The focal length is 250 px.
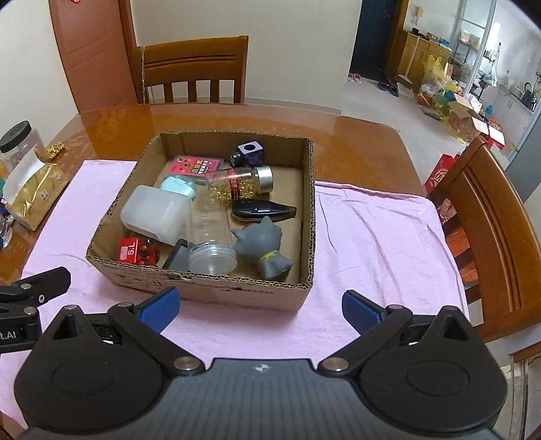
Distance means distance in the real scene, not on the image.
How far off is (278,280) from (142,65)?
2.735 feet

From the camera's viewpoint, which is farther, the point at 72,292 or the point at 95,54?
the point at 95,54

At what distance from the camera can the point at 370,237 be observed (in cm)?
35.5

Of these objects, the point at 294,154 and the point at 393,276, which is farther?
the point at 294,154

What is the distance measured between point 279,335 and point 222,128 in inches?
16.82

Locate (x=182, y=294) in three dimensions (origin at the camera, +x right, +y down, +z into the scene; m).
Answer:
(-0.092, 0.072, 0.276)

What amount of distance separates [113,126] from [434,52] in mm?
3860

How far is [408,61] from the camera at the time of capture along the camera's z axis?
2.41m

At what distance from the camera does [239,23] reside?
140.1 centimetres

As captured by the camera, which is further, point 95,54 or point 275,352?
point 95,54

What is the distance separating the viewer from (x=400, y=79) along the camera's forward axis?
2647 millimetres

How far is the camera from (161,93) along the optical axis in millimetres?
2048

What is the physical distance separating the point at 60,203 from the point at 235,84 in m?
0.64

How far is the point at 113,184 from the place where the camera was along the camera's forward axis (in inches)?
15.87

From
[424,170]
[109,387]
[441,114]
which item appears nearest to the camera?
[109,387]

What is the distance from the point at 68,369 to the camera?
0.138 ft

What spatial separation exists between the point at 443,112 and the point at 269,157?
129.14 inches

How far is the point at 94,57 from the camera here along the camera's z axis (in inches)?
46.04

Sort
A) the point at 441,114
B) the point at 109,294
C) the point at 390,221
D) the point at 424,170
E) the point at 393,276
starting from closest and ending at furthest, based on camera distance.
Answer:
the point at 109,294 → the point at 393,276 → the point at 390,221 → the point at 424,170 → the point at 441,114

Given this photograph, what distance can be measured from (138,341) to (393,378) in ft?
0.23

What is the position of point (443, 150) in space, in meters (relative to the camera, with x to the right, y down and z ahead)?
(1.797, -0.810, 1.908)

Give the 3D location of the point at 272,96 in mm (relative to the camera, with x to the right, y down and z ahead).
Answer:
(96, -1172, 1949)

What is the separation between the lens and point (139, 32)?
4.664 feet
